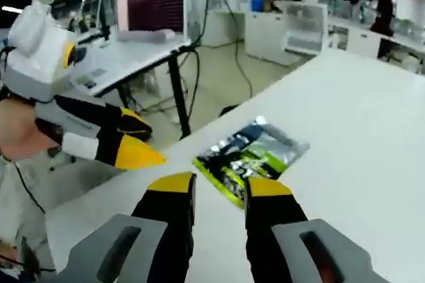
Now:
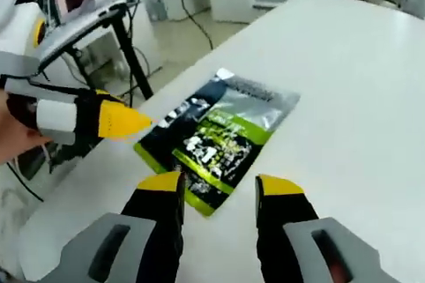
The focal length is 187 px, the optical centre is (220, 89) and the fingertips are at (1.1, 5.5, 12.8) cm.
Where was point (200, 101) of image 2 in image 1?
[243, 138]
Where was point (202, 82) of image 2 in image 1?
[244, 124]
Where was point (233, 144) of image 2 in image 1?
[261, 169]
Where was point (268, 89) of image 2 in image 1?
[289, 137]
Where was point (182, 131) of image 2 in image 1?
[229, 157]
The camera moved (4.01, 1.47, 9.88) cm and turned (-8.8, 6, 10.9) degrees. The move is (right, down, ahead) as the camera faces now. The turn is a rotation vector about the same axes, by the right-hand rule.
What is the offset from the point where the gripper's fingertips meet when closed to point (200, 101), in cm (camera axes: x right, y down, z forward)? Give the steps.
In image 1: (243, 138)
Lens distortion: small
Without the rotation = (243, 138) rotated by (8.8, -6, -10.9) degrees = (229, 105)
Shift in x = 229 − 200 = 29 px
Pixels from centre = 229 − 220 = 9 px
Depth = (focal length × move right − pixels from centre × move ahead) ÷ shift = (187 × 4.01 − 9 × 9.88) ÷ 29 = (749.87 − 88.92) ÷ 29 = 660.95 ÷ 29 = 22.8 cm
Right of the camera = (x − centre x) × depth ÷ focal length = (200 − 220) × 22.8 ÷ 187 = -2.4 cm
Down from the camera = (y − centre y) × depth ÷ focal length = (101 − 89) × 22.8 ÷ 187 = 1.5 cm
Offset = (right, down, depth) − fingertips = (-2.4, 1.5, 22.8) − (1.1, 5.5, 12.8) = (-3.5, -4.0, 10.0) cm
Between the fingers? no
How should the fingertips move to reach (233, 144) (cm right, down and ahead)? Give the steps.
In image 1: (261, 169)
Lens distortion: too large to triangulate
Depth by eye ≈ 16.7 cm
Right of the camera ≈ 1.2 cm
Down from the camera ≈ 5.1 cm
Offset = (right, down, depth) − fingertips = (1.2, 5.1, 16.7) − (1.1, 5.5, 12.8) = (0.1, -0.4, 3.9) cm
Between the fingers? no
